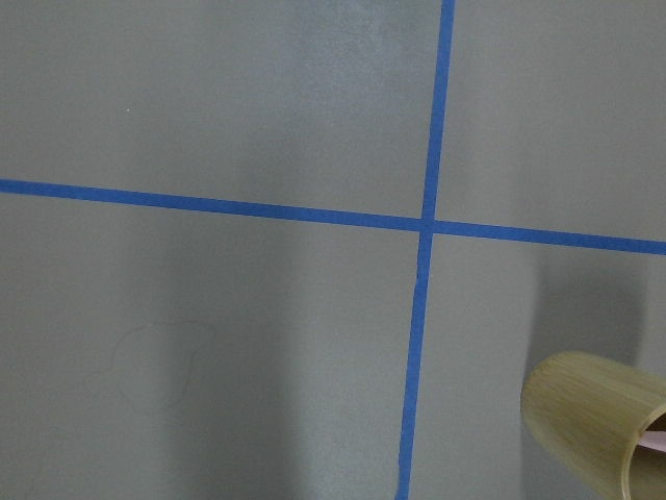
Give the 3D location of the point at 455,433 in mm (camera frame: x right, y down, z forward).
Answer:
(92, 141, 365)

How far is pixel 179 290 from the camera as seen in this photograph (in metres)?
0.367

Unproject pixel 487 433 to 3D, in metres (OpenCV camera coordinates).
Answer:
(0.116, 0.141, 0.365)

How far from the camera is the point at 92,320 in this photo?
1.202ft

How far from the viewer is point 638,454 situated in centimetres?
32.3

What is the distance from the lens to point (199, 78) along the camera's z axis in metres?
0.369

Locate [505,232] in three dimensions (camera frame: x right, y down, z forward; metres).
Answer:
(0.131, -0.012, 0.368)

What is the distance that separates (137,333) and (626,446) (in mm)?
323

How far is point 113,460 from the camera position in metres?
0.365

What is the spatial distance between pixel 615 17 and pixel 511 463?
1.154 feet

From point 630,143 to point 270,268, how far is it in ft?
0.959

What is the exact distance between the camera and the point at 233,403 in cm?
36.6

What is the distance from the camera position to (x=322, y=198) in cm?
36.8

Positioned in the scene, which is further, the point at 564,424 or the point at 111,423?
the point at 111,423

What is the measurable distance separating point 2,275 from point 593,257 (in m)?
0.452

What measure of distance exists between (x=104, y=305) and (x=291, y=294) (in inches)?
5.63

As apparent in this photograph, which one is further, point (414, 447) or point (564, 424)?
point (414, 447)

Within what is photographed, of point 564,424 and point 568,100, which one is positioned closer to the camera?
point 564,424

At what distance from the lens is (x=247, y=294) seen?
367mm

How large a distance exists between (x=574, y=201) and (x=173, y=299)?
31.6 cm

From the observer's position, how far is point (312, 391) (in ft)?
1.200
